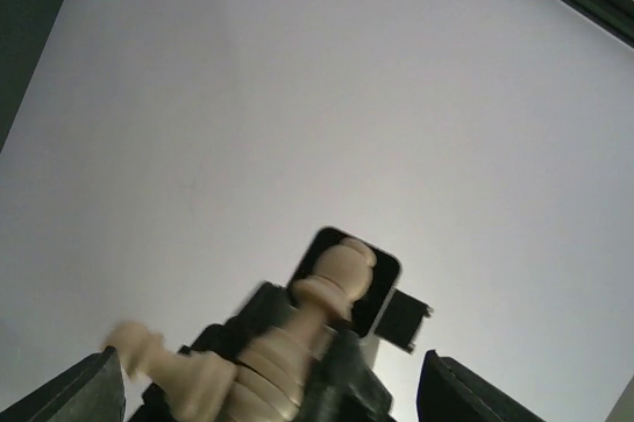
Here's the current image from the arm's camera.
The camera sees the small cream pawn at pixel (194,381) at a depth of 0.10 m.
